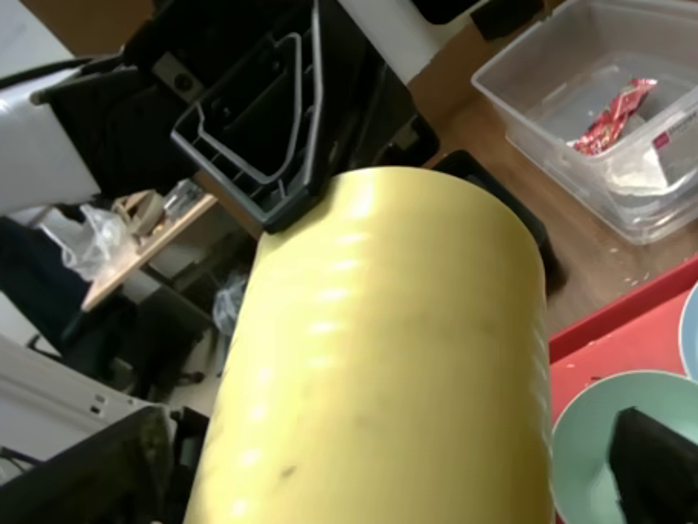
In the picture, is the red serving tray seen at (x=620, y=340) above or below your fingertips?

above

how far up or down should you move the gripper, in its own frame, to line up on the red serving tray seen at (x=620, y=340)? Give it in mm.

161 down

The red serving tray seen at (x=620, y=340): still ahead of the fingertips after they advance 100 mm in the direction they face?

yes

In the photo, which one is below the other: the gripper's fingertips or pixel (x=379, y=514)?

pixel (x=379, y=514)

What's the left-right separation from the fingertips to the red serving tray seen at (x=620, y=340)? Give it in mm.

184 to the right

